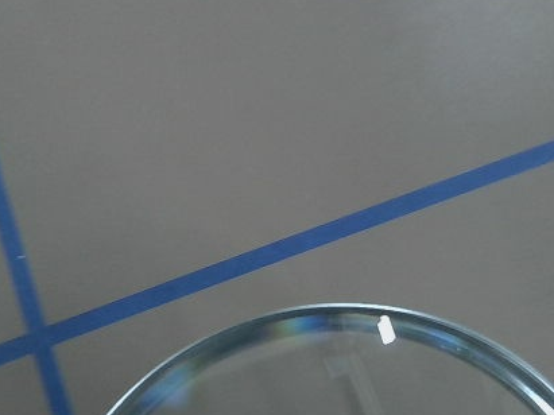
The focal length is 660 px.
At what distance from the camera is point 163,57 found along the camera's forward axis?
0.366 m

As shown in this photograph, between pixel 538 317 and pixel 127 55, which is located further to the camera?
pixel 127 55

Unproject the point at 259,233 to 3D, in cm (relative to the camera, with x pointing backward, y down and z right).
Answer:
(-33.1, 1.3, -0.8)

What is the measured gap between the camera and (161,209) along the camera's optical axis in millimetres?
344

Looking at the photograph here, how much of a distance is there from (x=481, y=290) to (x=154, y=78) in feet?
0.666

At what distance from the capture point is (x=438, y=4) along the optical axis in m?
0.347

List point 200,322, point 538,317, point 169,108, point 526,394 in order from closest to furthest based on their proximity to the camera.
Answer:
point 526,394 → point 538,317 → point 200,322 → point 169,108

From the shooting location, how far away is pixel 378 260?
0.317m

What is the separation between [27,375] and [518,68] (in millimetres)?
290

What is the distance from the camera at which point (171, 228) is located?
340mm

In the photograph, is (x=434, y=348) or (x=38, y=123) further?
(x=38, y=123)

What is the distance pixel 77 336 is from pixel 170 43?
159mm

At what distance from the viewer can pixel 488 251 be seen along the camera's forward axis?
30.9 centimetres

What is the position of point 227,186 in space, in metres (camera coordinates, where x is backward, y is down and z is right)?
(-0.340, -0.010, -0.025)

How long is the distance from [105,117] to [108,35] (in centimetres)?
4.8

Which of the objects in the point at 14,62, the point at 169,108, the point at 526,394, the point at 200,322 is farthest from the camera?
the point at 14,62

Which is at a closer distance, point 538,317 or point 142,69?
point 538,317

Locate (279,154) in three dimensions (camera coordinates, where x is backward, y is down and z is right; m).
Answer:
(-0.340, -0.027, 0.002)

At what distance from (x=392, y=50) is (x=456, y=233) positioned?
0.339ft

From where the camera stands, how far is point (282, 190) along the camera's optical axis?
335 millimetres

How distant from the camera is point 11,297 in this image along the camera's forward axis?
13.72 inches

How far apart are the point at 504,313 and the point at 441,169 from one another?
78mm

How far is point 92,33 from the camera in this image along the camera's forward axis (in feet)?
1.242
